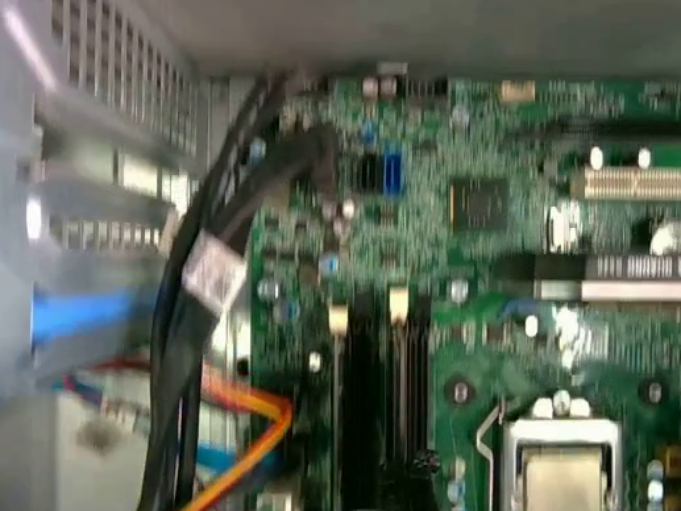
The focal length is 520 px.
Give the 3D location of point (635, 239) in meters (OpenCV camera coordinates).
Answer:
(0.113, -0.006, 0.193)

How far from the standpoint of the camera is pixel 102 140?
0.128m

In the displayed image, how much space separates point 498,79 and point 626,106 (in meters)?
0.050

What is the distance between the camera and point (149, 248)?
0.155 metres

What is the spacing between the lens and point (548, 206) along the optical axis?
195 millimetres

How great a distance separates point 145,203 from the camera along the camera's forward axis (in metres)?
0.153

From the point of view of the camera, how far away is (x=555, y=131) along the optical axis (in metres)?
0.192

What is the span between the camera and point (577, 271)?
0.420ft

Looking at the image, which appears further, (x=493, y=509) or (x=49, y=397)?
(x=49, y=397)

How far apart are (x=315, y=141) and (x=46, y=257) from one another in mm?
77

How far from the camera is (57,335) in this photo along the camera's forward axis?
0.360ft

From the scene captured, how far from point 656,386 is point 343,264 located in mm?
129

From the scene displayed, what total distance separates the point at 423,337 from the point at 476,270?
0.033 m

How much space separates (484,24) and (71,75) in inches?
4.49

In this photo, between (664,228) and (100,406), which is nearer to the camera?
(100,406)

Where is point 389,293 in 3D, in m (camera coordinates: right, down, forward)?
(0.018, 0.014, 0.196)

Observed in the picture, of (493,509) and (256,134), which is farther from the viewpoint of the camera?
(493,509)

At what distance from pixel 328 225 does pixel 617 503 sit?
0.493 feet

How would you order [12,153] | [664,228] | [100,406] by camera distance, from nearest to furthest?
[12,153] < [100,406] < [664,228]

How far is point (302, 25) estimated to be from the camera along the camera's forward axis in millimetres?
163

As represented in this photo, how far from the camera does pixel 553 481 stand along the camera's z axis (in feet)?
0.621

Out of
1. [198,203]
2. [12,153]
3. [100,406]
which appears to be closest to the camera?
[12,153]

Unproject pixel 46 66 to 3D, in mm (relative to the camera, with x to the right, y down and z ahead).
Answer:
(-58, -37, 105)
